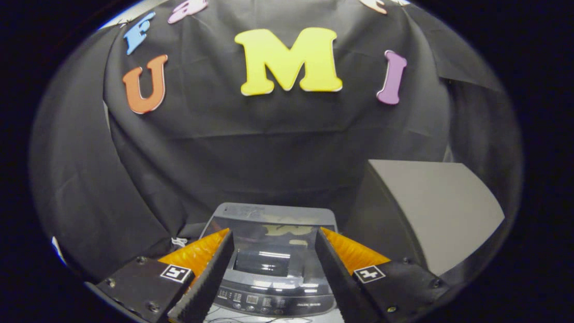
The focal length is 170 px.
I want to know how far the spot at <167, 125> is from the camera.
61.3 centimetres
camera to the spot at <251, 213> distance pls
47.8 centimetres
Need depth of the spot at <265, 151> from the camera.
71.7 centimetres
